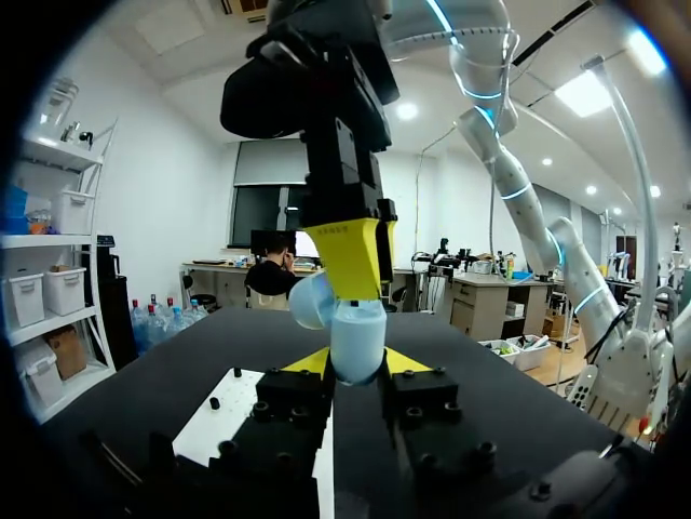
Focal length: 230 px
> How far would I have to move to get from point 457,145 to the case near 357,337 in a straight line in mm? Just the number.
3350
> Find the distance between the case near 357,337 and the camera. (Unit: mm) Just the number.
95
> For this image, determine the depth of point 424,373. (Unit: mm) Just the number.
83
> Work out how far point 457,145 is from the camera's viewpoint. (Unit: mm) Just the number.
2625
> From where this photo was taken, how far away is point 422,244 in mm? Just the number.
2952
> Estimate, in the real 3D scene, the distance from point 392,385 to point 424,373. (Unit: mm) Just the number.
15
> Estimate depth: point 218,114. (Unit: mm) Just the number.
1855
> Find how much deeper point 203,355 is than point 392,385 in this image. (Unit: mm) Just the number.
234
